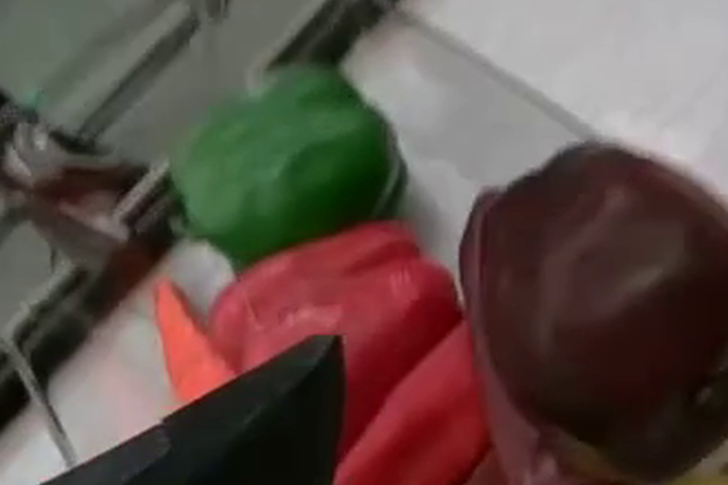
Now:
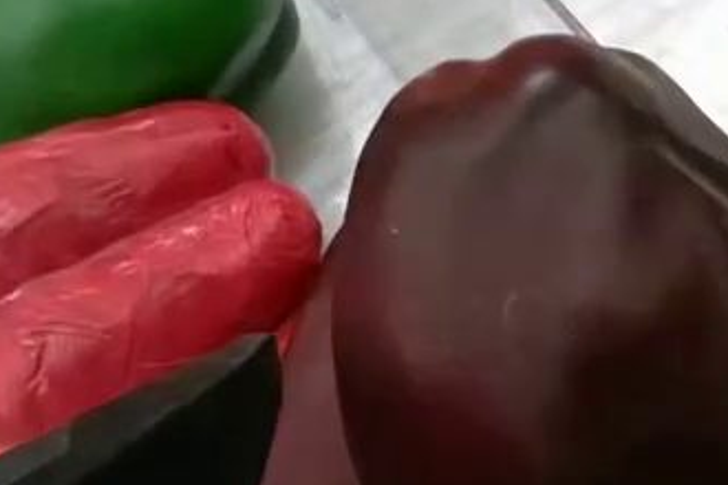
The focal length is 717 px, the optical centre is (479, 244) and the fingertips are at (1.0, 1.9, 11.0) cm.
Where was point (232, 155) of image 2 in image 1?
[393, 249]
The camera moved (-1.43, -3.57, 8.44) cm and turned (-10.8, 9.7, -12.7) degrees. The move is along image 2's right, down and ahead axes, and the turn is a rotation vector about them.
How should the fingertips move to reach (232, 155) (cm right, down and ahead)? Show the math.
Same point in image 1: (393, 249)
Lens distortion: small
Without the rotation = (393, 249) rotated by (10.8, -9.7, 12.7) degrees = (280, 77)
Disparity in y = 77 - 155 = -78 px
Pixels from centre = 77 - 244 = -167 px
Depth = (focal length * move down - pixels from centre * move ahead) / disparity = (717 * (-3.57) - (-167) * 8.44) / (-78) = (-2559.69 - (-1409.48)) / (-78) = -1150.21 / (-78) = 14.7 cm
Right of the camera = (x - centre x) * depth / focal length = (232 - 479) * 14.7 / 717 = -5.1 cm
Down from the camera = (y - centre y) * depth / focal length = (155 - 244) * 14.7 / 717 = -1.8 cm
From the fingertips = (right, down, depth) - fingertips = (-5.1, -1.8, 14.7) - (1.0, 1.9, 11.0) = (-6.1, -3.7, 3.7) cm
Is that point where the fingertips would close? no
